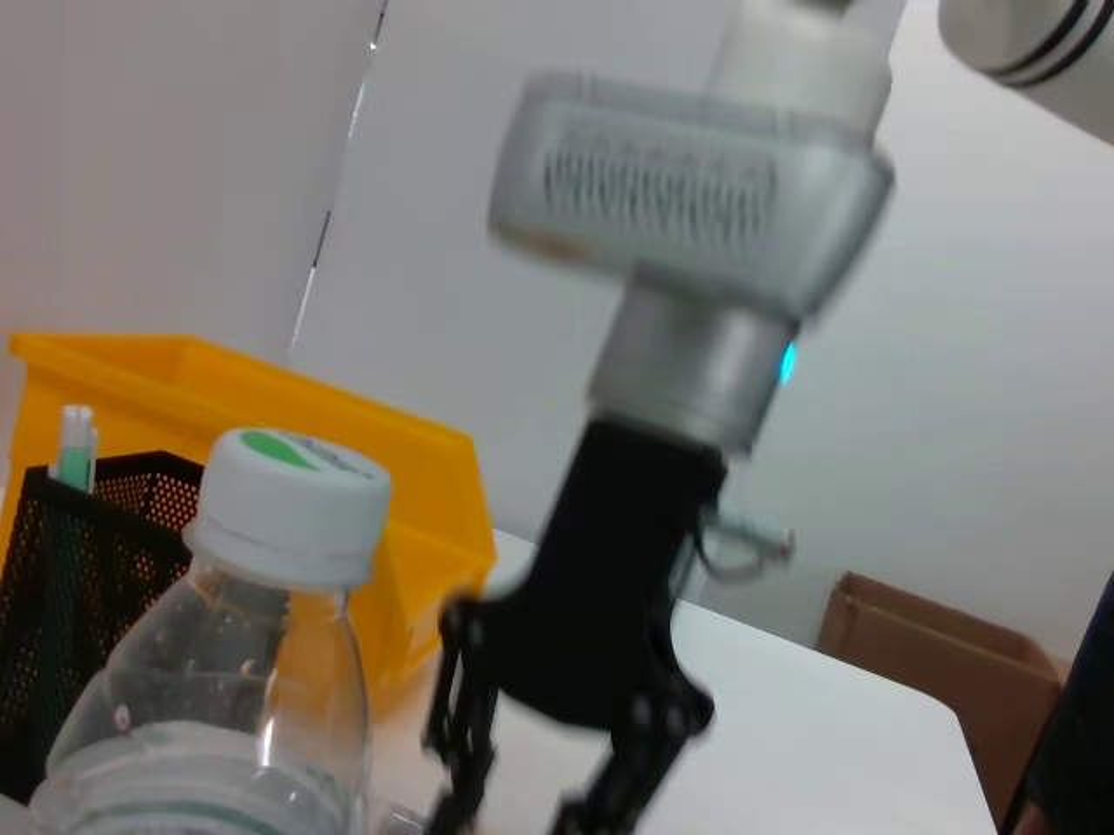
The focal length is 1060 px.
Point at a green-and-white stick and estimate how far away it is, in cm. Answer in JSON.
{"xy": [73, 447], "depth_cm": 35.3}
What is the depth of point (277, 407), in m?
0.587
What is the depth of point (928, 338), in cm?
251.5
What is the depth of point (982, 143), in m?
2.427
